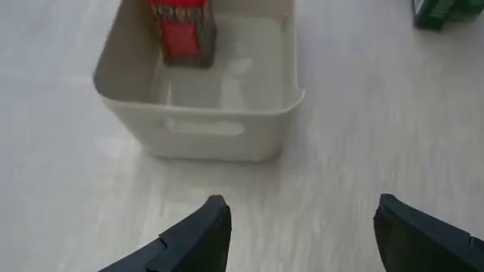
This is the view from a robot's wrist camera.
**up or down, gripper frame, gripper line to the red box located at (178, 16), how far
Roughly is fine. Reply in plain English.**
7 cm up relative to the gripper axis.

**Is the tray located at (198, 138) at a distance of less than 30 cm from the tips of the gripper fingers?**
Yes

**Quick one: lateral offset from the jaws to the red box located at (178, 16)? Roughly is fine. Reply in plain English.**
Estimate: 9 cm to the left.

